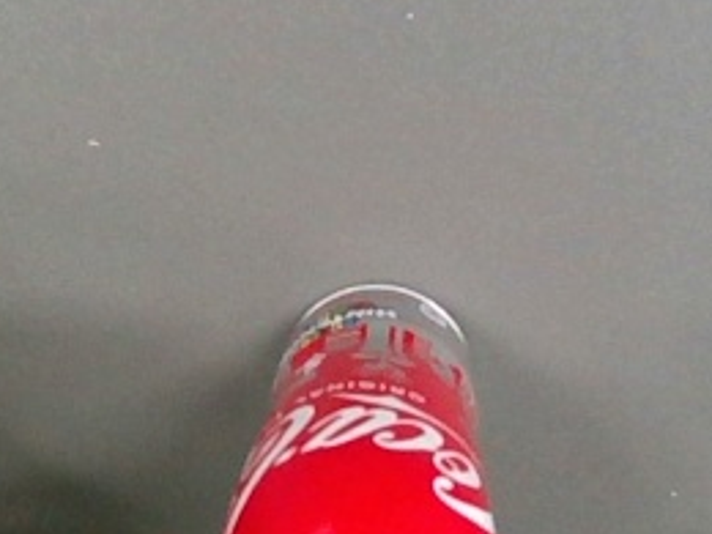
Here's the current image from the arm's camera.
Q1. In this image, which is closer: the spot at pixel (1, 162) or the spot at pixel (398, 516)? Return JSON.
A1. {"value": "spot at pixel (398, 516)"}

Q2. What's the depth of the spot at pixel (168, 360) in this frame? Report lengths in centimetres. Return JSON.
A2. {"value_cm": 29.6}

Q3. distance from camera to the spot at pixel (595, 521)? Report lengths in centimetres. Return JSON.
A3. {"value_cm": 30.8}

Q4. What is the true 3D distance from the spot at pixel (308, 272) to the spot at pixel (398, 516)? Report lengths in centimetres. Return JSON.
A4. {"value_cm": 12.3}

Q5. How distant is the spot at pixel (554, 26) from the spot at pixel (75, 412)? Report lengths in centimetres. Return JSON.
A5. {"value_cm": 16.8}

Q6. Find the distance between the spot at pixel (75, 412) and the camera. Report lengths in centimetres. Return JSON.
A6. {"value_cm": 30.0}

